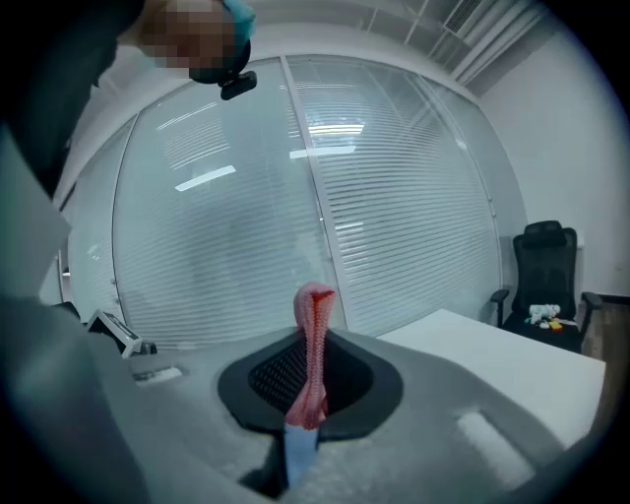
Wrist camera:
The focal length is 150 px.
<question>What's the depth to the point at [372, 257], in cm? A rough figure will do.</question>
<answer>50 centimeters or so.</answer>
<question>How much distance separates the camera from the point at [219, 148], in cm? A rough figure will do.</question>
<answer>About 46 centimeters.</answer>
<question>Looking at this photo, is the point at [433, 351] or the point at [358, 170] farther from where the picture was taken?</question>
<answer>The point at [358, 170] is deeper.</answer>
<question>From this vantage point, how far off is the point at [189, 226], in cm? A rough figure will do.</question>
<answer>The point at [189, 226] sits about 44 centimeters away.</answer>
<question>I need the actual distance from the point at [372, 257] to the point at [196, 280], not the on-screen one. Answer in cm. A rough figure will do.</question>
<answer>I'd say 64 centimeters.</answer>
<question>Kindly provide the distance between the point at [433, 351] and the point at [183, 210]. Answer in cm. A rough figure will do.</question>
<answer>About 95 centimeters.</answer>
<question>the depth at the point at [183, 210], in cm? A rough figure will do.</question>
<answer>Its depth is about 44 centimeters.</answer>
